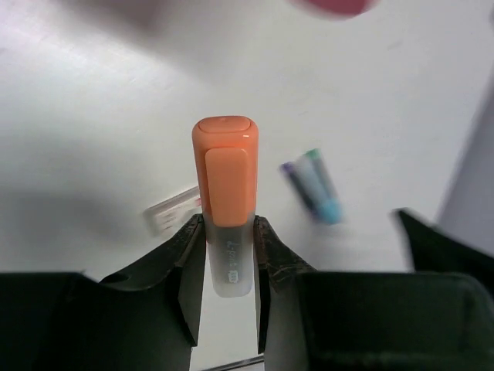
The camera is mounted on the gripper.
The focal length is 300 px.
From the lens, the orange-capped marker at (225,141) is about 10.5 centimeters away.
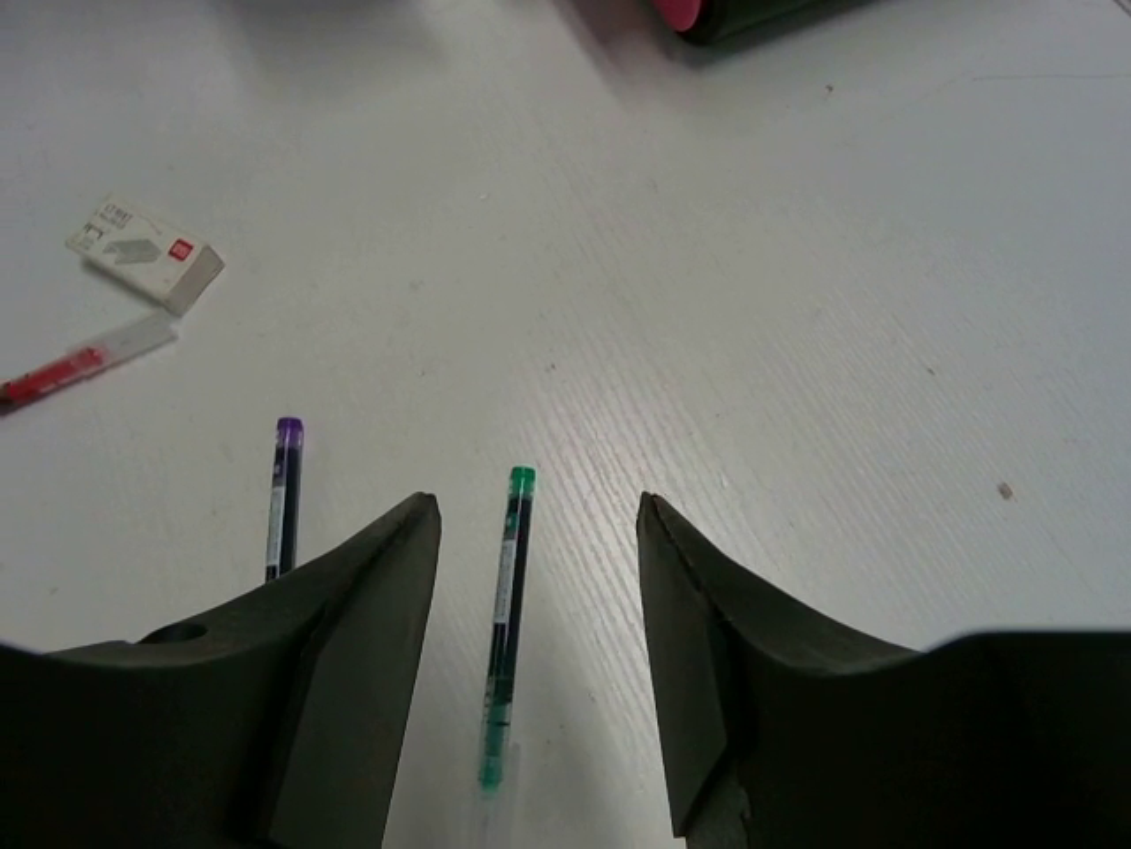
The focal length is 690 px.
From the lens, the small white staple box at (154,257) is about 28.6 centimeters away.
